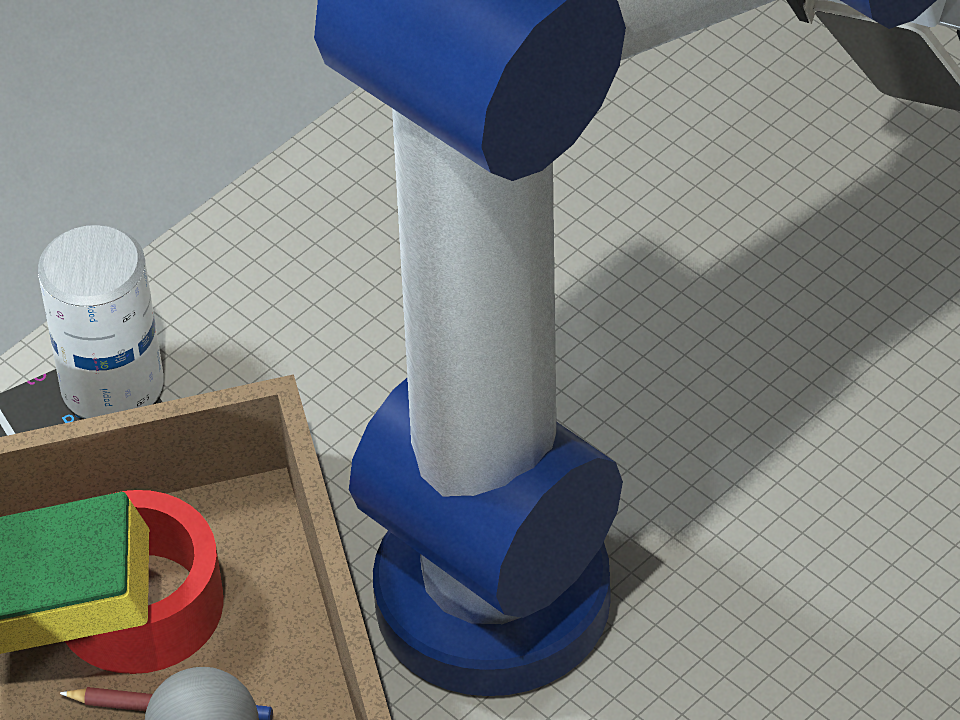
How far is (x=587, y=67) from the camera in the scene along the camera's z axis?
2014mm

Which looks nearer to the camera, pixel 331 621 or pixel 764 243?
pixel 331 621

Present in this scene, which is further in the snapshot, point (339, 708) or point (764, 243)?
point (764, 243)

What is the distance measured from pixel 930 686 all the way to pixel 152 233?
5.301ft

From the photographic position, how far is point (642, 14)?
2042 millimetres

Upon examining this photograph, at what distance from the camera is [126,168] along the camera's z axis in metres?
3.869

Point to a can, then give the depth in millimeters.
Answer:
(101, 321), 2414 millimeters

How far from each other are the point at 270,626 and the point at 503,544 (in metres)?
0.212

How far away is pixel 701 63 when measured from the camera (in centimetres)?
267.6

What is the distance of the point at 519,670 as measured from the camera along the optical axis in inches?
91.60

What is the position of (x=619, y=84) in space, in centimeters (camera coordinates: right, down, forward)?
(9.4, -18.6, 266.7)

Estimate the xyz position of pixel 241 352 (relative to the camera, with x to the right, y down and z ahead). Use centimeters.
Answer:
(-15.3, -0.5, 252.8)

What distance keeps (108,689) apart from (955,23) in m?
0.637

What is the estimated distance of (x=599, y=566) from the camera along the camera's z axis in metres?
2.363

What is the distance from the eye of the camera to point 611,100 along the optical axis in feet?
8.719

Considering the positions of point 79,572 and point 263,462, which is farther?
point 263,462

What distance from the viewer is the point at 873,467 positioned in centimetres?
244.7

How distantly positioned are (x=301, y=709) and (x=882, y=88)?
0.553 metres
